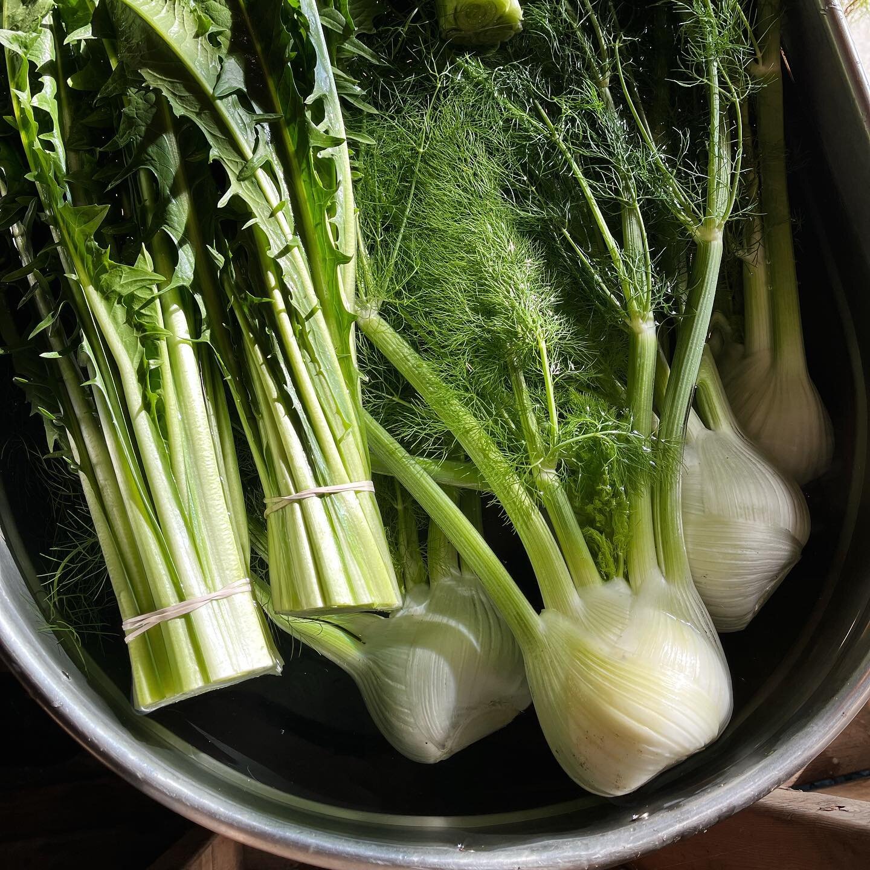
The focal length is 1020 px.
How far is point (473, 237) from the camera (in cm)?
54.5
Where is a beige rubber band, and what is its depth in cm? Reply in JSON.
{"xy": [179, 609], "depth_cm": 46.9}
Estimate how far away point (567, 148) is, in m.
0.548
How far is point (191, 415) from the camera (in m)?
0.489
